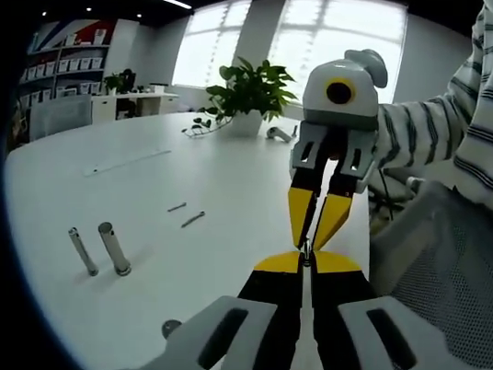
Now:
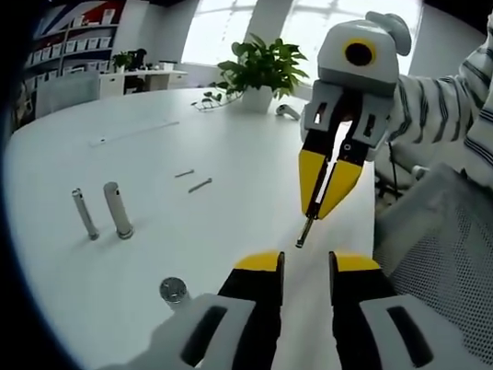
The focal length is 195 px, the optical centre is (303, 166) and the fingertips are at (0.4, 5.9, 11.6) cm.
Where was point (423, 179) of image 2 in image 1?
[417, 198]
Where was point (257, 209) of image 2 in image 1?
[250, 241]
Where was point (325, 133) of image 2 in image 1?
[312, 171]
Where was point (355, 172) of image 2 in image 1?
[346, 204]
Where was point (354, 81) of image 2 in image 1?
[337, 119]
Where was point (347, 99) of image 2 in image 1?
[332, 137]
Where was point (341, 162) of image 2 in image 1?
[331, 196]
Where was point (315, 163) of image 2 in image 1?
[303, 199]
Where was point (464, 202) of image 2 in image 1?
[458, 219]
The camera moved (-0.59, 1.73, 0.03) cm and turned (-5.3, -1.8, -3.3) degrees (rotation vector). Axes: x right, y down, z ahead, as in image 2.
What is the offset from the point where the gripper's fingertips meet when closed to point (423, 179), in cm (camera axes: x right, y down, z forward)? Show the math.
Same point in image 1: (417, 198)
Lens distortion: too large to triangulate
Depth ~ 28.9 cm
Right of the camera ~ 20.6 cm
Down from the camera ~ 2.2 cm
Offset = (right, down, depth) - fingertips = (20.6, 2.2, 28.9) - (0.4, 5.9, 11.6) = (20.2, -3.7, 17.3) cm
Is that point where the fingertips would close? no
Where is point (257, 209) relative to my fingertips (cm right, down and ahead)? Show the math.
Same point in image 1: (250, 241)
Lens distortion: small
Corrected for the turn = (250, 241) rotated by (5.3, 1.8, 3.3) degrees = (254, 218)
Shift in y = 218 - 209 = 9 px, too small to triangulate
Depth ~ 27.3 cm
Right of the camera ~ -6.6 cm
Down from the camera ~ 6.2 cm
Offset = (right, down, depth) - fingertips = (-6.6, 6.2, 27.3) - (0.4, 5.9, 11.6) = (-7.0, 0.3, 15.7) cm
Is that point where the fingertips would close? no
